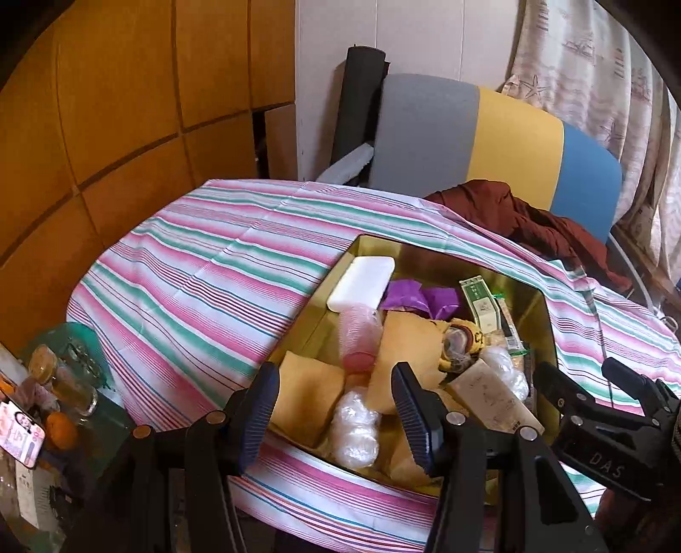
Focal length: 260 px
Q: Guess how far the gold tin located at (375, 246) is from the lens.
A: 354 millimeters.
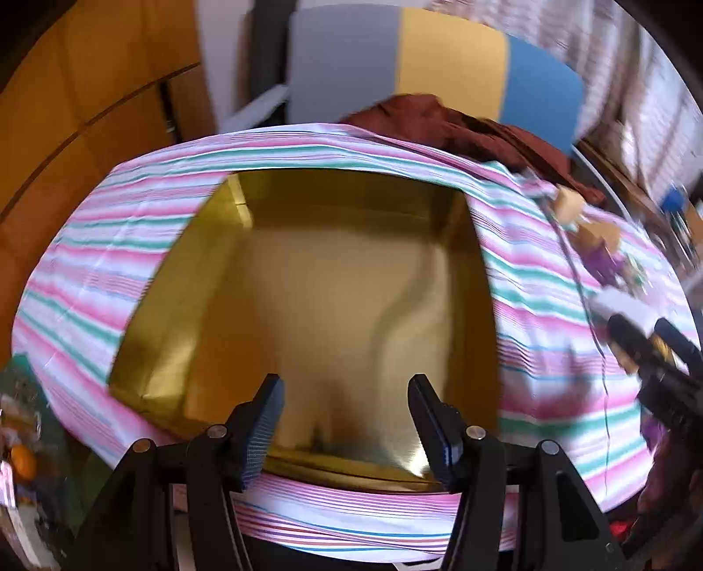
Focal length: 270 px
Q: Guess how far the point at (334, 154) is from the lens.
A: 367 millimeters.
